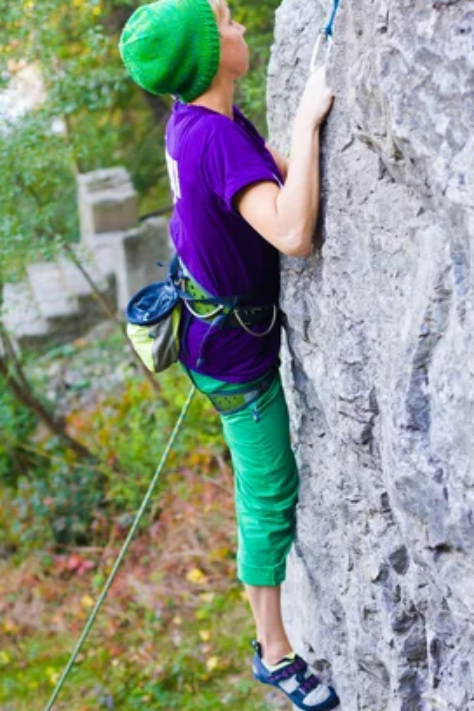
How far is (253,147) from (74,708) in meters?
4.36

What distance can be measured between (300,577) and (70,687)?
3147mm

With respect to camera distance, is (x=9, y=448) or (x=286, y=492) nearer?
(x=286, y=492)

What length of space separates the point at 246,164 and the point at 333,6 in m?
0.50

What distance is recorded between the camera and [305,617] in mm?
3533

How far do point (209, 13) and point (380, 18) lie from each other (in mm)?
837

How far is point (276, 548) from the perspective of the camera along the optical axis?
3402mm

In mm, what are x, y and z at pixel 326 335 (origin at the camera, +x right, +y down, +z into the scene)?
(267, -60, 2770)

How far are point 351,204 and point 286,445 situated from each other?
1057 mm

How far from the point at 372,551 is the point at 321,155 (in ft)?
3.79

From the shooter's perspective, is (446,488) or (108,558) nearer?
(446,488)

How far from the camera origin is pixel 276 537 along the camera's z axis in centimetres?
337

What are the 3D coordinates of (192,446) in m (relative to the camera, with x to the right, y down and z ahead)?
(-0.36, 0.73, 7.52)

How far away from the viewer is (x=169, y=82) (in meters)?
2.74

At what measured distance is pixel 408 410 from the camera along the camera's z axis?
2210 millimetres

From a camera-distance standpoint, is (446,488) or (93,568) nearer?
(446,488)

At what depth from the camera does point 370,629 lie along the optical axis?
2863 mm

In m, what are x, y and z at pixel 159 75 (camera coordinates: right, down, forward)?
(-0.23, -0.83, 2.70)

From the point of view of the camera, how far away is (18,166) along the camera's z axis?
6.01 metres

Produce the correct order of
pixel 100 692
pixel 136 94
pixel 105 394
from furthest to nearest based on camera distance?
pixel 136 94 → pixel 105 394 → pixel 100 692

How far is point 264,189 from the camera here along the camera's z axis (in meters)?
2.60

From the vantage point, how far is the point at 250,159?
264 cm

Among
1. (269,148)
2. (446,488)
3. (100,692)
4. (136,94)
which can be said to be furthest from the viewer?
(136,94)
